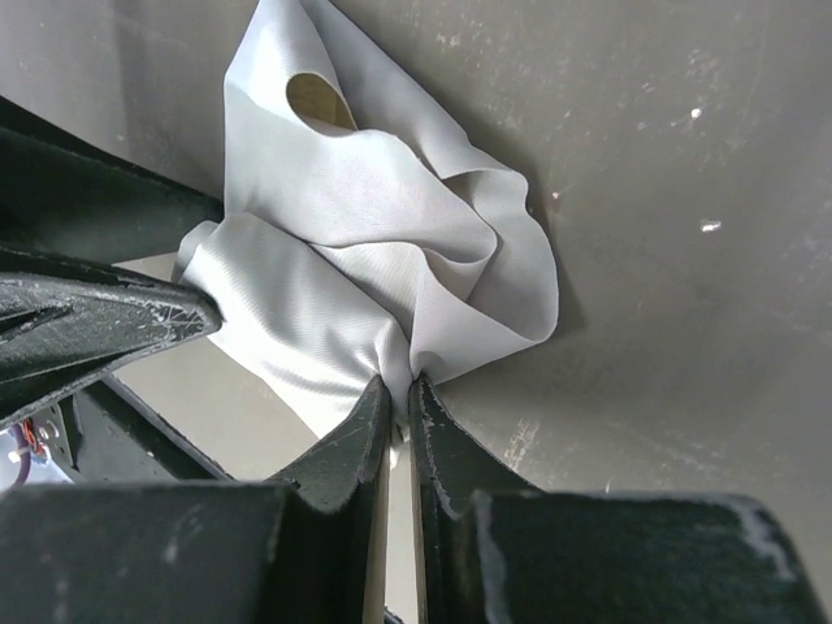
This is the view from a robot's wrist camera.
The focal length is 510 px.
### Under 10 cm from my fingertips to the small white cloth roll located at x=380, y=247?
Yes.

